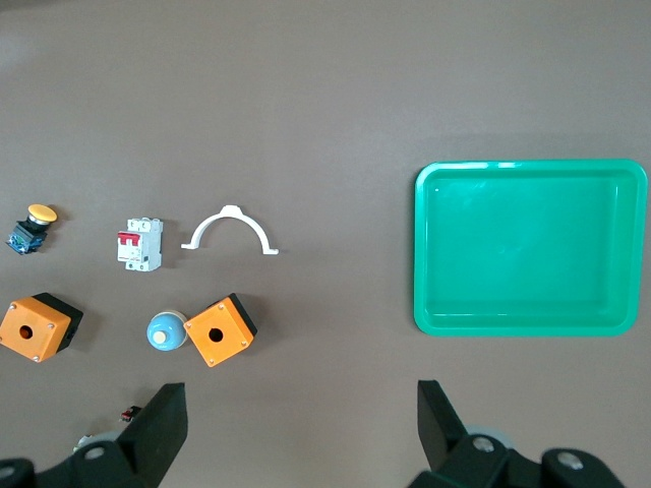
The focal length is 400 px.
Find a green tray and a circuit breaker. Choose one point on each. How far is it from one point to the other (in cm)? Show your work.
Green tray: at (527, 249), depth ≈ 60.6 cm
Circuit breaker: at (138, 243), depth ≈ 57.0 cm
Offset across the image ≈ 58.3 cm
Depth offset = 60.6 - 57.0 = 3.6 cm
Straight-line distance = sqrt(offset across the image^2 + depth offset^2) = sqrt(58.3^2 + 3.6^2) = 58.4 cm
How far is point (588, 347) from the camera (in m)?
0.62
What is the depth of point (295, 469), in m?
0.67
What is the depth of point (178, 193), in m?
0.62
